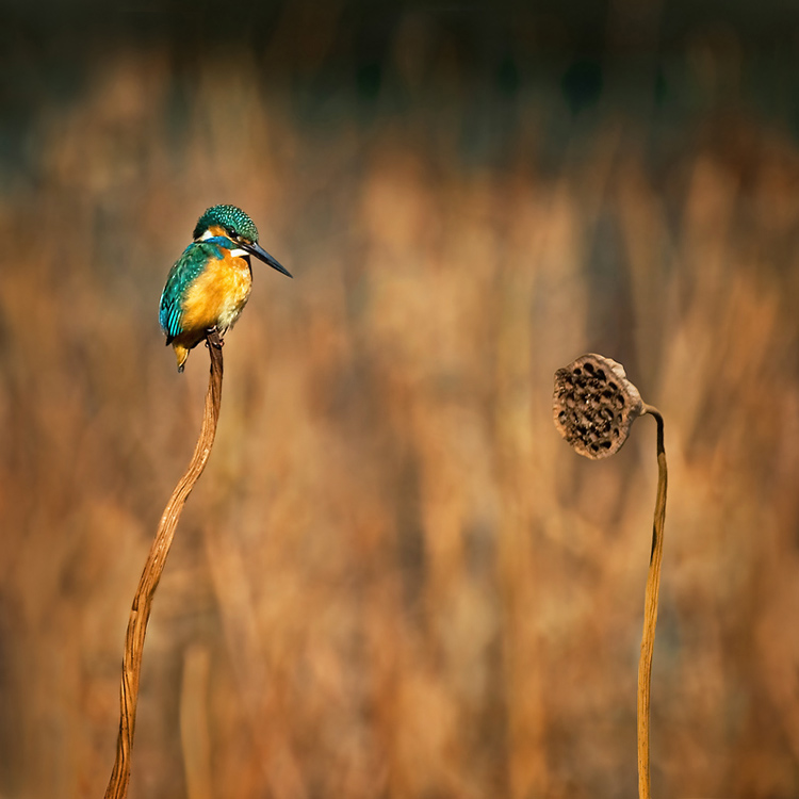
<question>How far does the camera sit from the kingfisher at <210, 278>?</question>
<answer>941 millimeters</answer>
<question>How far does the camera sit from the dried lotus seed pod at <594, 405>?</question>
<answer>858 millimeters</answer>
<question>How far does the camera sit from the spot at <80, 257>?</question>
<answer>1244 millimeters</answer>
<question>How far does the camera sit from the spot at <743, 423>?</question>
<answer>1278 millimeters</answer>
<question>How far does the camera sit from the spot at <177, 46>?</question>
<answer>1226 millimeters</answer>
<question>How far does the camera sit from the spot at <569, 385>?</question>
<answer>865 millimeters</answer>
